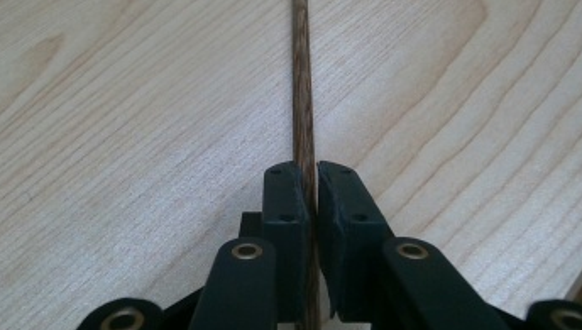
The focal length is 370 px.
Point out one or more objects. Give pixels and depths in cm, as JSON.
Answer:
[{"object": "chopstick", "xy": [301, 80], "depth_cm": 13.0}]

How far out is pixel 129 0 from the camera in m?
0.14

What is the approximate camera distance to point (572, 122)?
0.13m

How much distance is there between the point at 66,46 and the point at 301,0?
0.09 meters

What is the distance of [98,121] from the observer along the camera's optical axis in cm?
12.0

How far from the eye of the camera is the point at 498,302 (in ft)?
0.34

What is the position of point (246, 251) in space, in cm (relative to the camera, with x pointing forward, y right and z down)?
(7.2, -0.9, 1.7)

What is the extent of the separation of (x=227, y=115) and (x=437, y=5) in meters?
0.09

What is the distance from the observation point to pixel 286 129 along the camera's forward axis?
0.402 ft

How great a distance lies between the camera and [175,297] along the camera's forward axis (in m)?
0.10

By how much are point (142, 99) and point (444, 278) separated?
107 mm

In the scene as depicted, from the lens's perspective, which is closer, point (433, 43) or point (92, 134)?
point (92, 134)

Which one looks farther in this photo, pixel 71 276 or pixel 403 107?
pixel 403 107

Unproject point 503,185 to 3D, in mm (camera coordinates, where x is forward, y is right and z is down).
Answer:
(119, 67, 6)

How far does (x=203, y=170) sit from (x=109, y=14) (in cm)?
7.6

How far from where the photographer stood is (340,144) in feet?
0.40

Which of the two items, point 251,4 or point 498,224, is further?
point 251,4

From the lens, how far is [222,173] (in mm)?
116
